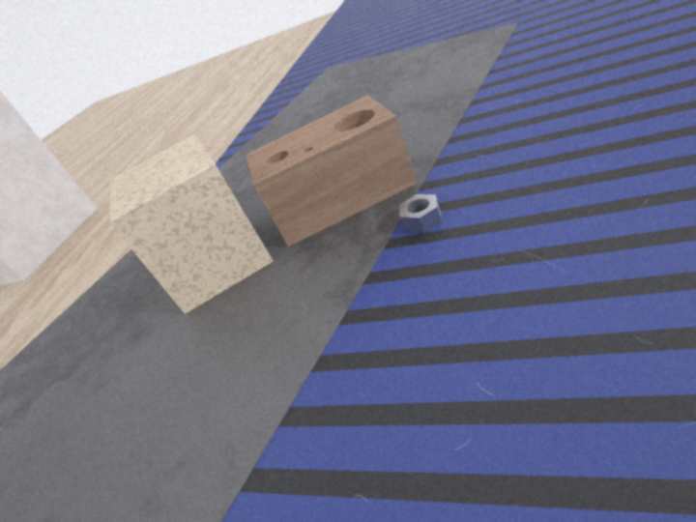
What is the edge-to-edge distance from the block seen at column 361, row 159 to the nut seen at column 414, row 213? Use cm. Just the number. 2.7
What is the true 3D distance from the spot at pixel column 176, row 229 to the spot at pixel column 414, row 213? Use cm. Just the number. 12.0
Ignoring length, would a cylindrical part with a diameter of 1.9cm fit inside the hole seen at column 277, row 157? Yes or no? no
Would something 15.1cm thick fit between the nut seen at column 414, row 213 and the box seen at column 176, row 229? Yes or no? no
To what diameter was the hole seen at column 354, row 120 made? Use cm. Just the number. 2.4
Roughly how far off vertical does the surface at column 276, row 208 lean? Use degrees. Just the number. 0
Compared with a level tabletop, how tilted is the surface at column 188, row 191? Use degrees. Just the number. 90
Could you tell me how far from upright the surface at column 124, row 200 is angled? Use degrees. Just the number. 90
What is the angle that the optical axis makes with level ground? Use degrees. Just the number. 35
